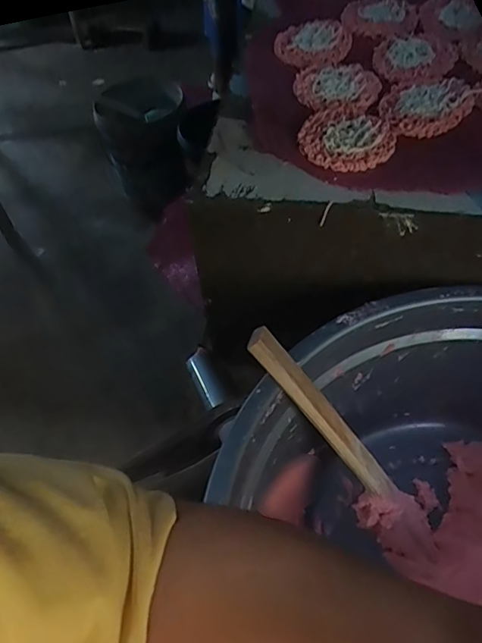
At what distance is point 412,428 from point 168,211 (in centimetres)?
41.0

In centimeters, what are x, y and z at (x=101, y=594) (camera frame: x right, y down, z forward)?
(-4.8, 9.4, 17.3)

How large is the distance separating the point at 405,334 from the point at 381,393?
0.08m

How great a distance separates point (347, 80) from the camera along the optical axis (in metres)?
0.46

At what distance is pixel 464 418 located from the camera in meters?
0.50

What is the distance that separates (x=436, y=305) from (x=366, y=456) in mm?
132

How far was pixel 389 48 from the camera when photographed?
1.609ft

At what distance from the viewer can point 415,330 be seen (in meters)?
0.42

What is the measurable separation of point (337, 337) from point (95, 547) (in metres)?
0.25

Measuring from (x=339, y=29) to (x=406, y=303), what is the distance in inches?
12.06

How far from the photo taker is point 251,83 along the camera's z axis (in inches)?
18.45

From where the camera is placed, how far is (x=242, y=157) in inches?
16.11

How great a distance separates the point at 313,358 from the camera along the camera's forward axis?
383 mm

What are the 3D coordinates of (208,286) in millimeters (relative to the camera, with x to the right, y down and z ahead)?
(-31, -33, 464)

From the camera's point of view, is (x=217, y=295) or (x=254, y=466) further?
(x=217, y=295)

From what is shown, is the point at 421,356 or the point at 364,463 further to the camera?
the point at 421,356

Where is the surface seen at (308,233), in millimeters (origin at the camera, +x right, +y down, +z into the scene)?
(52, -68, 387)

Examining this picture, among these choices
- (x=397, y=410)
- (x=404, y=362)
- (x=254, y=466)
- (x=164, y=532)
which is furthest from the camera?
(x=397, y=410)

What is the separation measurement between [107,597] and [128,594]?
14 millimetres

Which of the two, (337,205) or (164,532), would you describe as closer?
(164,532)

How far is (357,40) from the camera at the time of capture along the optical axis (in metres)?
0.50

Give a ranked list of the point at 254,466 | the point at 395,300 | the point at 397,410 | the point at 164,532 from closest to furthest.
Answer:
the point at 164,532, the point at 254,466, the point at 395,300, the point at 397,410

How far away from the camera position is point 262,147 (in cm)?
41.6
